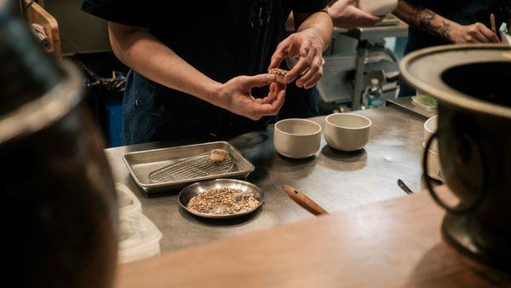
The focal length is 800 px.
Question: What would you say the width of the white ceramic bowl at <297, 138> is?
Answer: around 0.10 metres

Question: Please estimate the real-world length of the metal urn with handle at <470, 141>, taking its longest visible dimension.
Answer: around 0.27 metres

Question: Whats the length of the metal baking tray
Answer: around 0.26 metres

